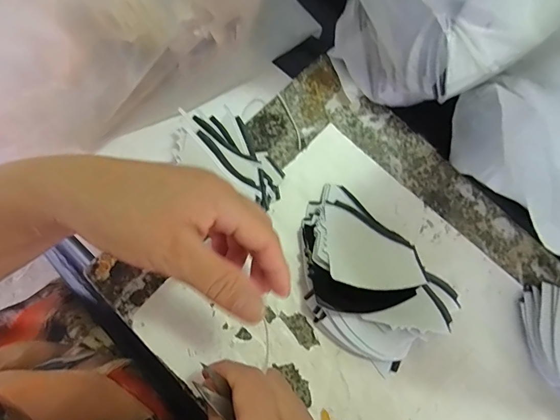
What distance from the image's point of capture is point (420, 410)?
0.306 metres

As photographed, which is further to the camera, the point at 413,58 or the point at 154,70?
the point at 154,70

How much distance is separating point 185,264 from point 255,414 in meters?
0.093

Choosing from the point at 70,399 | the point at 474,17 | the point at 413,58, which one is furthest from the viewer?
the point at 70,399

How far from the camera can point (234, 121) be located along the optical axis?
0.346 metres

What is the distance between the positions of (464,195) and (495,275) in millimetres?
73

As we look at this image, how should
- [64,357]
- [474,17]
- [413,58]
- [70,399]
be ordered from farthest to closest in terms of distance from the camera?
[64,357], [70,399], [413,58], [474,17]

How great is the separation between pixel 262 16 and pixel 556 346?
0.375m

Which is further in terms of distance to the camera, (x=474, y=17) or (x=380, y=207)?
(x=380, y=207)

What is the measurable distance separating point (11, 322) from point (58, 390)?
0.152 metres

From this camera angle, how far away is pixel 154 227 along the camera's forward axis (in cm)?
19.7

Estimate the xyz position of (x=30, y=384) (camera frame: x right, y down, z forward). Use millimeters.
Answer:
(-214, 150, 328)

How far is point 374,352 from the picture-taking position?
0.995ft

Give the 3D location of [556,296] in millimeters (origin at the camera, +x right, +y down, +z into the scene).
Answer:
(217, 68, 300)

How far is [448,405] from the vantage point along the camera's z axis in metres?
0.307

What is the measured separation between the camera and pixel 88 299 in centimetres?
44.5

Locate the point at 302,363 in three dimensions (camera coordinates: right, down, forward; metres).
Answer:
(0.018, 0.125, 0.311)

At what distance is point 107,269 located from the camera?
324 millimetres

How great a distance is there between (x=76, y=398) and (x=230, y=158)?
245 mm

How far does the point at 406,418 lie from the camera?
305mm

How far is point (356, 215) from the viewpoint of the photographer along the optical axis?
321 millimetres

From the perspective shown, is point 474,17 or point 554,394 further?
point 554,394

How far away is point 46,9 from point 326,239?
244mm
